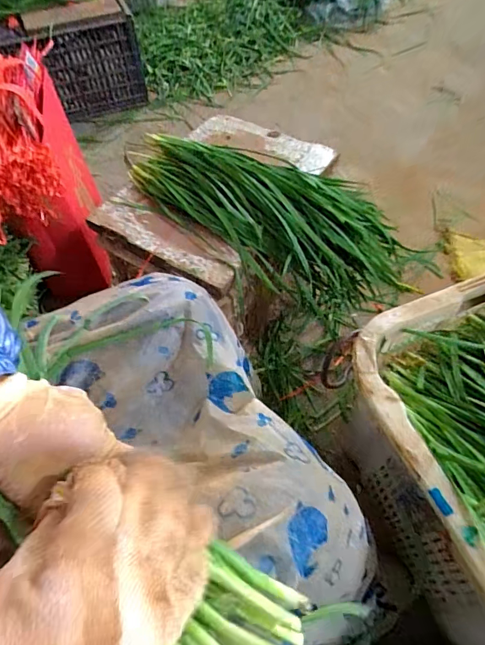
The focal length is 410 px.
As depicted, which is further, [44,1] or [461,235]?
[44,1]

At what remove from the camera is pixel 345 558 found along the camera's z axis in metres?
0.376

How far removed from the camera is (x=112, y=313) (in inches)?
15.53

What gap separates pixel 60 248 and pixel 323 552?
28.90 inches

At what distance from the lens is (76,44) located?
1.142 m

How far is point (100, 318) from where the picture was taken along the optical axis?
388 millimetres

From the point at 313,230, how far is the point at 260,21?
47.57 inches

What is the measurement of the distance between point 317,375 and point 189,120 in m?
0.992

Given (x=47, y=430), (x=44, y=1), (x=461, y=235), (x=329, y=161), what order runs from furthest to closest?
(x=44, y=1) → (x=461, y=235) → (x=329, y=161) → (x=47, y=430)

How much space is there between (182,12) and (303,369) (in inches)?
61.64

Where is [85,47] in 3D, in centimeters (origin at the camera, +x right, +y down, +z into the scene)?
(-45.1, -79.3, 115.4)

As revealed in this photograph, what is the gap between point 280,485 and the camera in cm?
32.1

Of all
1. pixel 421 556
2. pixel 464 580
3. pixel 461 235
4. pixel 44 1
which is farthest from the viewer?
pixel 44 1

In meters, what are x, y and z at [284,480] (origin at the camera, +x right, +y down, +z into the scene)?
(0.033, 0.124, 0.324)

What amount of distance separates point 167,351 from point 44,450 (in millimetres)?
161

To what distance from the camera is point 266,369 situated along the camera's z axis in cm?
84.4

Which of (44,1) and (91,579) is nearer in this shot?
(91,579)

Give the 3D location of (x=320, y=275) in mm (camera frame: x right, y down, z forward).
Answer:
(128, -78, 673)

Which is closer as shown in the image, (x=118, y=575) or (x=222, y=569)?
(x=118, y=575)

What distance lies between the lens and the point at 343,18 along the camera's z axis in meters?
1.508

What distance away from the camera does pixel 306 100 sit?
4.646 ft

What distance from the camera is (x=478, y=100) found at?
114.2 centimetres

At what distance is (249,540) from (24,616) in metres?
0.163
